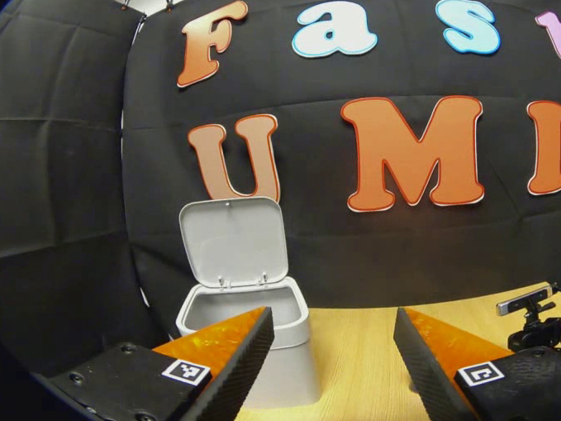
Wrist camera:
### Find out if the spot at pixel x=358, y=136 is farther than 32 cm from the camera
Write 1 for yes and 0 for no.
1

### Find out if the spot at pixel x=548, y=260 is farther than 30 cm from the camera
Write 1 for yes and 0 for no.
1

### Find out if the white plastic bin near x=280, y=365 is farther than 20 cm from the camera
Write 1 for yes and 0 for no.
1

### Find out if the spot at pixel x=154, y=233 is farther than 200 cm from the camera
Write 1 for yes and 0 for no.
0

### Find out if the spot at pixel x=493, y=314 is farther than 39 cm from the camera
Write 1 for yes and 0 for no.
1

